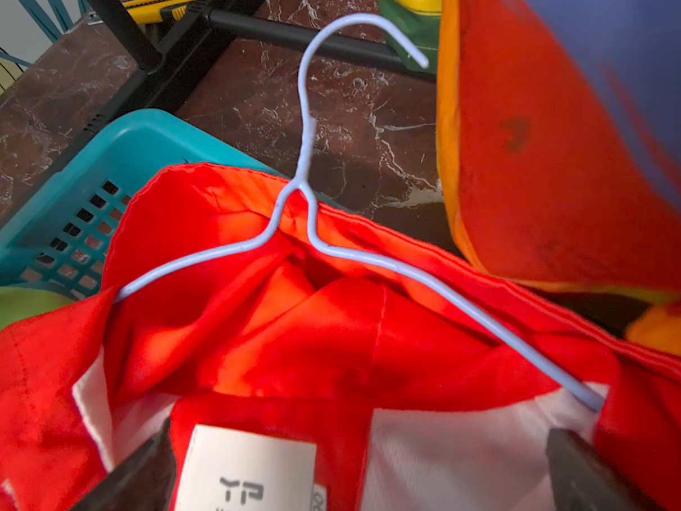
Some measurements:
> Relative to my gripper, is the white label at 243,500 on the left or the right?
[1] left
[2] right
[1]
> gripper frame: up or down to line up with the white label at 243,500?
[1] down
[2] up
[1]
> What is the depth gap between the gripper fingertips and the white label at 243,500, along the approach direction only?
0.9 cm
